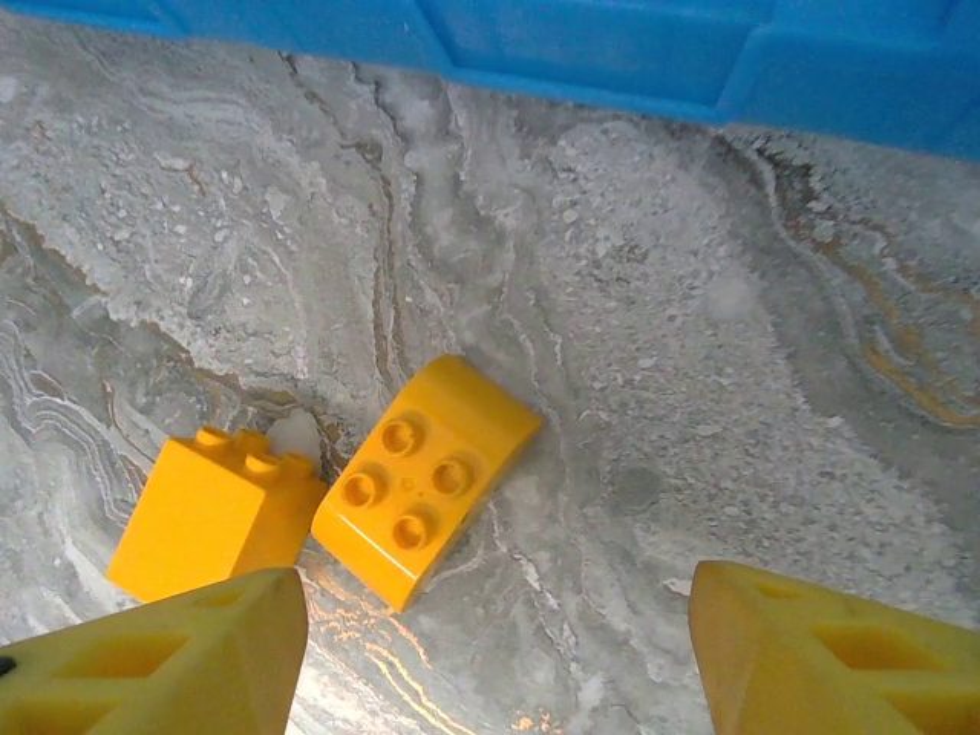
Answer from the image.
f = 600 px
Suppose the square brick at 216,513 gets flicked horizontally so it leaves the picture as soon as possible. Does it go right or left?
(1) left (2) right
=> 1
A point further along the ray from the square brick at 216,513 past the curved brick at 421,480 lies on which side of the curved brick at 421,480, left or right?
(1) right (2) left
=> 1
